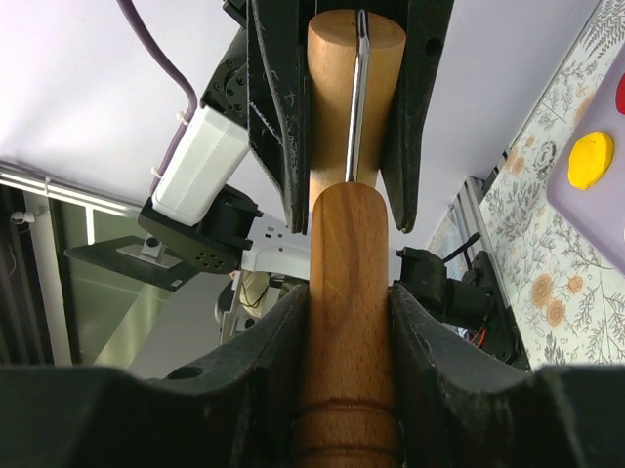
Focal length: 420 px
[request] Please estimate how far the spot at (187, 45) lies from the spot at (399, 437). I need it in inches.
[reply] around 30.1 inches
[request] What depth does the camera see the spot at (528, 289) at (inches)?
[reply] around 19.3 inches
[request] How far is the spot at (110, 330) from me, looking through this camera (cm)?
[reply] around 369.7 centimetres
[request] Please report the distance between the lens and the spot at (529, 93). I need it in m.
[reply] around 0.676 metres
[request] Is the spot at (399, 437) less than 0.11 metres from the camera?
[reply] yes
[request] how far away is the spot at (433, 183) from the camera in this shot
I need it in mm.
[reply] around 808 millimetres
